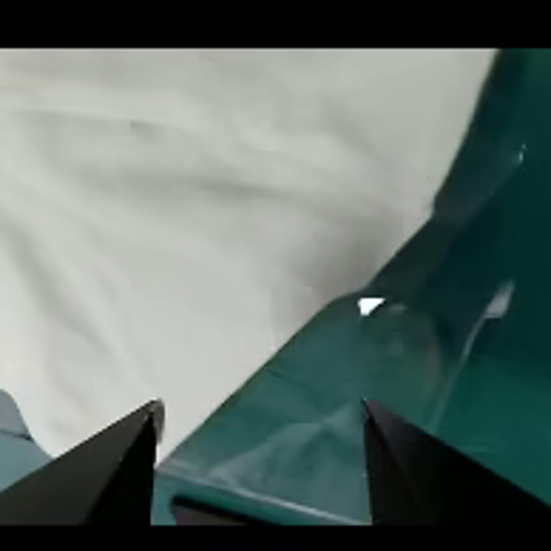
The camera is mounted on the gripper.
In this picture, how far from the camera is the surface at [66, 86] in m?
0.161 metres.

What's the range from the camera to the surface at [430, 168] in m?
0.143 metres.

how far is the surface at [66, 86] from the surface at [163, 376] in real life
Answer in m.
0.108 metres.

